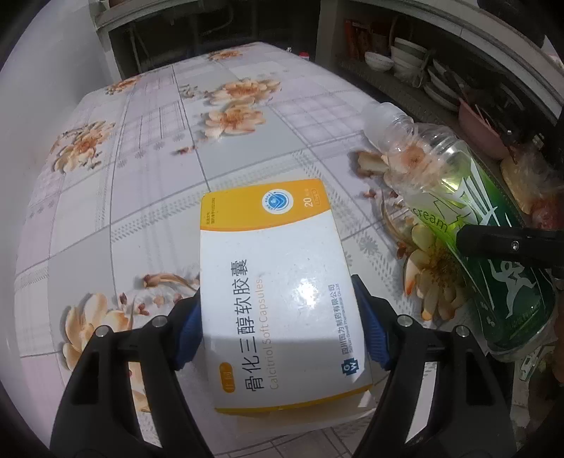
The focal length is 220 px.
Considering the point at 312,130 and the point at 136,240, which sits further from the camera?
the point at 312,130

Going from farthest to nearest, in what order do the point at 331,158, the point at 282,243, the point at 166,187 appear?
1. the point at 331,158
2. the point at 166,187
3. the point at 282,243

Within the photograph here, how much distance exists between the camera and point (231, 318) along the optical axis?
87 millimetres

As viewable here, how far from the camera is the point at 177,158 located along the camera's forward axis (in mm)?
191

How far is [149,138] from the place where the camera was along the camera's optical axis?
21.2cm

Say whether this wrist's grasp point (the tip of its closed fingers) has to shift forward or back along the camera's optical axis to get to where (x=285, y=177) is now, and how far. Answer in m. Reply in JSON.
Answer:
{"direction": "forward", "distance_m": 0.049}

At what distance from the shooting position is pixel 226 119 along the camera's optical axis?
0.225m

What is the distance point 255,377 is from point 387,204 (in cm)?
16.0

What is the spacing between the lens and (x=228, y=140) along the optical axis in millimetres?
204

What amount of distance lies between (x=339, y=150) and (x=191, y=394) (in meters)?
0.235

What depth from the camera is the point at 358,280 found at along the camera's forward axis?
0.101 meters

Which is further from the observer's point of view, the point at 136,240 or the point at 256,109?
the point at 256,109

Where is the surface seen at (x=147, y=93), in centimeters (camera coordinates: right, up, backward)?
(-25.3, 24.4, -29.1)

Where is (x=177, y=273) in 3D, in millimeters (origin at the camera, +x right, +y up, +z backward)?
(-72, -34, -133)

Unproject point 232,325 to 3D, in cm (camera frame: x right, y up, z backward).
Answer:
(-2.2, -4.4, -8.5)

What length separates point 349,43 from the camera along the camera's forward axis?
0.677 metres

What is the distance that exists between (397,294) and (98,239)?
24.6cm

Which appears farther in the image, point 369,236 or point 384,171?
point 384,171

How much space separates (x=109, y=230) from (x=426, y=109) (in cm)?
83.8

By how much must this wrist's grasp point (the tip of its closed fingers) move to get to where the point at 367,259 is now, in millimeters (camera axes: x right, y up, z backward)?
(60, 10, -13)

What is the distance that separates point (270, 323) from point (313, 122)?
0.214 metres

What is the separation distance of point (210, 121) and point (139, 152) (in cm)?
9.1

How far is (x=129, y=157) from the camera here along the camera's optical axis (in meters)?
0.195

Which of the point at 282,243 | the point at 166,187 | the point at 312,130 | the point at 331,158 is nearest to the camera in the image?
the point at 282,243

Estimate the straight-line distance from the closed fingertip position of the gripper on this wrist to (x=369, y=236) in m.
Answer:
0.073

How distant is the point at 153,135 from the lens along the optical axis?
0.214m

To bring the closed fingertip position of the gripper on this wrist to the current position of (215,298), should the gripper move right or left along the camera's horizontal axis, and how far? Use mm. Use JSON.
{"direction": "left", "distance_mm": 30}
